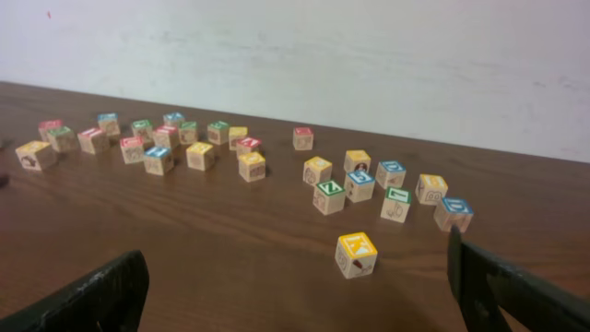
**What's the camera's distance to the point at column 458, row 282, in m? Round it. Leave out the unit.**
0.09

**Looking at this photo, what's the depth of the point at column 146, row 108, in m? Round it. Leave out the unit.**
0.65

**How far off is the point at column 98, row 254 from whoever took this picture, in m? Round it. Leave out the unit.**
0.31

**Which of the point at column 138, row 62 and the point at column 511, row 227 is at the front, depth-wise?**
point at column 511, row 227

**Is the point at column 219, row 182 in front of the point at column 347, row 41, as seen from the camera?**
Yes.

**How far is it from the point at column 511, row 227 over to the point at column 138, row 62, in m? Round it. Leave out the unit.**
0.74

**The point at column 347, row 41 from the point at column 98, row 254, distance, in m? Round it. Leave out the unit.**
0.50

